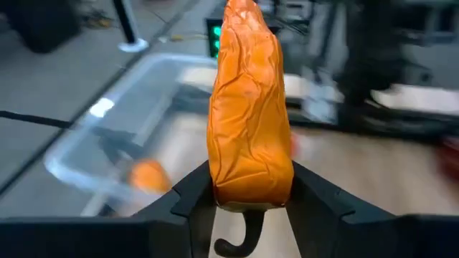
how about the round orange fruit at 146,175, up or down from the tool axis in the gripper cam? Down.
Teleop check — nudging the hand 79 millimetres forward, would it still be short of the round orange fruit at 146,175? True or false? True.
